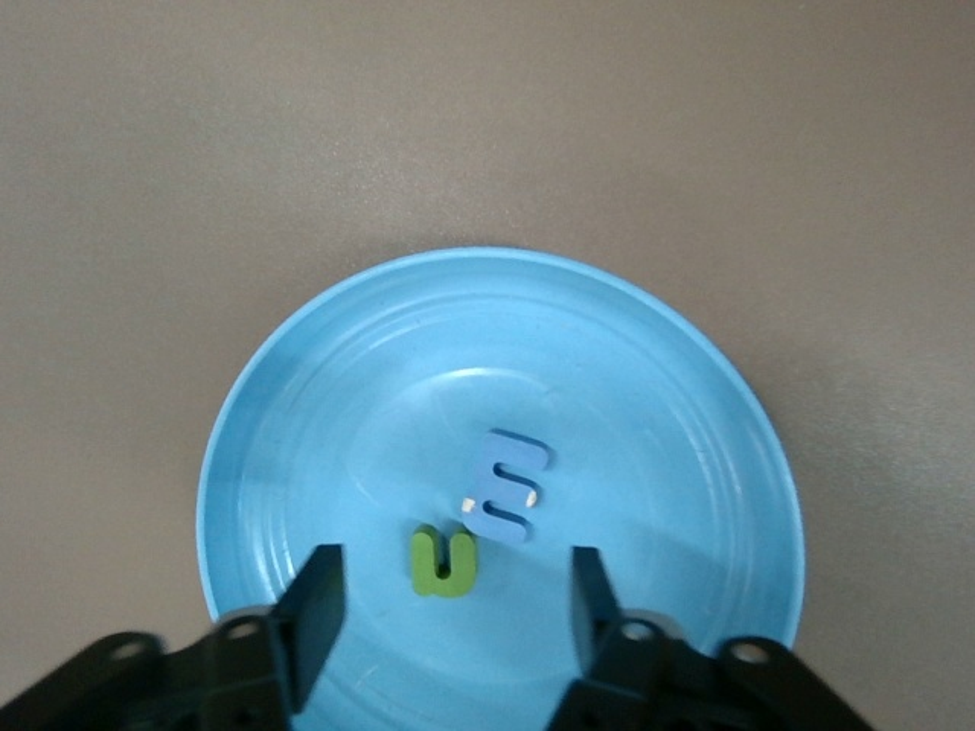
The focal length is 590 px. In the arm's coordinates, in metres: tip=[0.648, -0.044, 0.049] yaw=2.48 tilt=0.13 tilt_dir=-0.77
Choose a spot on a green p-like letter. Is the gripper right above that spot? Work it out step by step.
Green p-like letter: pixel (448, 579)
Going straight down, the gripper lands at: (478, 540)
Error right in the picture ~ -0.011 m
Error up in the picture ~ -0.015 m
Picture right, in the arm's axes = (cos(yaw), sin(yaw)) = (cos(2.48), sin(2.48)) = (-0.789, 0.614)
Picture up, in the arm's axes = (-sin(yaw), cos(yaw)) = (-0.614, -0.789)
Move = error right * picture right + error up * picture up = -0.011 * (-0.789, 0.614) + (-0.015) * (-0.614, -0.789) = (0.018, 0.005) m
New position = tip + move = (0.648, -0.044) + (0.018, 0.005) = (0.666, -0.039) m
Distance to move = sqrt(0.018**2 + 0.005**2) = 0.019 m
Lined up (within 0.02 m)? 0.019 < 0.02, so yes
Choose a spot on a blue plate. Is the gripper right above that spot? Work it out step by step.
Blue plate: pixel (351, 430)
Going straight down, the gripper lands at: (478, 540)
Error right in the picture ~ -0.045 m
Error up in the picture ~ 0.038 m
Picture right, in the arm's axes = (cos(yaw), sin(yaw)) = (cos(2.48), sin(2.48)) = (-0.789, 0.614)
Picture up, in the arm's axes = (-sin(yaw), cos(yaw)) = (-0.614, -0.789)
Move = error right * picture right + error up * picture up = -0.045 * (-0.789, 0.614) + 0.038 * (-0.614, -0.789) = (0.012, -0.058) m
New position = tip + move = (0.648, -0.044) + (0.012, -0.058) = (0.660, -0.102) m
Distance to move = sqrt(0.012**2 + (-0.058)**2) = 0.059 m
Lined up (within 0.02 m)? 0.059 >= 0.02, so no
